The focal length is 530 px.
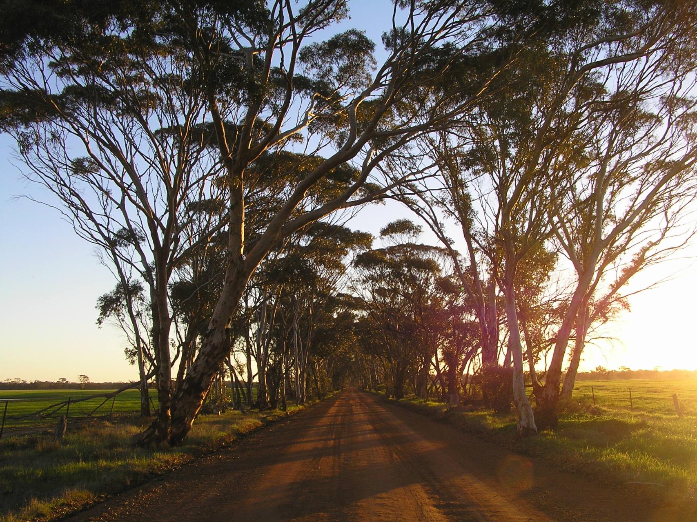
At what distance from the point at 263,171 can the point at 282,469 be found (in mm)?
11877

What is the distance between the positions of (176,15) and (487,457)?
12120 mm

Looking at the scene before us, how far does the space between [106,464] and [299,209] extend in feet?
40.9

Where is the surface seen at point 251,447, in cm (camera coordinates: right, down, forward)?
(-245, 474, 1347)

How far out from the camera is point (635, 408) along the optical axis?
28710mm

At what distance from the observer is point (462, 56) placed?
47.6ft

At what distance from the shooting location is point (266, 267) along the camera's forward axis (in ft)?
83.1

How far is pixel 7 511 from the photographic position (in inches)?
252

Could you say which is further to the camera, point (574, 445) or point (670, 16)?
point (670, 16)

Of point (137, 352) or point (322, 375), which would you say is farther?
point (322, 375)

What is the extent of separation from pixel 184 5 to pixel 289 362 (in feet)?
122

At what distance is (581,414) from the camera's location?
20567 mm

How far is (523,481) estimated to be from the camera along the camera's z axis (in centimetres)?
827

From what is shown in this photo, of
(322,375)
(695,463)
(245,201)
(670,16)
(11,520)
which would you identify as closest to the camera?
(11,520)

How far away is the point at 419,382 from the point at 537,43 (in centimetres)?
3694

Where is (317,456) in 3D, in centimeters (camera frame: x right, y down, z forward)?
(-66, 421, 1141)

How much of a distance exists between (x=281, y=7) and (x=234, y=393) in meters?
30.6

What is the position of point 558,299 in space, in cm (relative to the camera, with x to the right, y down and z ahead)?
(1115, 207, 2827)

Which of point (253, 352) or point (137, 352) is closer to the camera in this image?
point (137, 352)

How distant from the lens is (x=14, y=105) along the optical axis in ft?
46.5

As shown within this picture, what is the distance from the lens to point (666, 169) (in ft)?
55.3

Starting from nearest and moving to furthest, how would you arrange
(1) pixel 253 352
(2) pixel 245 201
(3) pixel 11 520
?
(3) pixel 11 520 < (2) pixel 245 201 < (1) pixel 253 352

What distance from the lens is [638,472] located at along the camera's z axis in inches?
317
